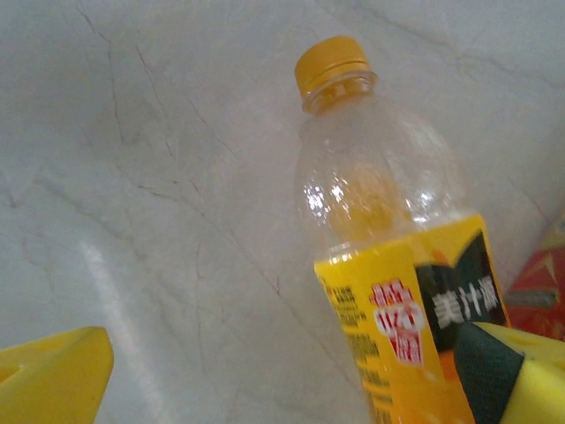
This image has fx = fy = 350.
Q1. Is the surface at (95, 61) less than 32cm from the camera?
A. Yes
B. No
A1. A

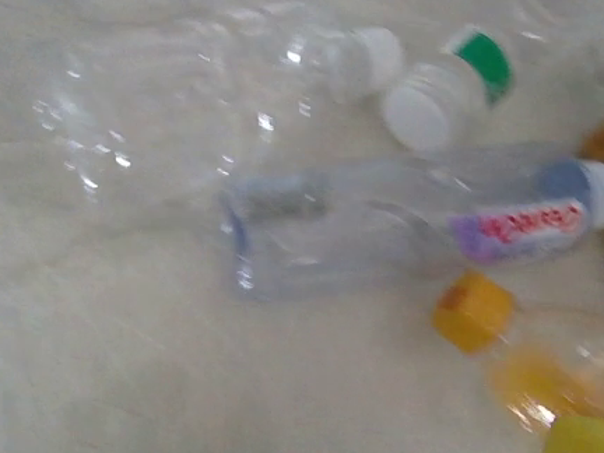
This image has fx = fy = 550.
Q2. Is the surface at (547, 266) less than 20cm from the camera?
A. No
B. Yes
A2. A

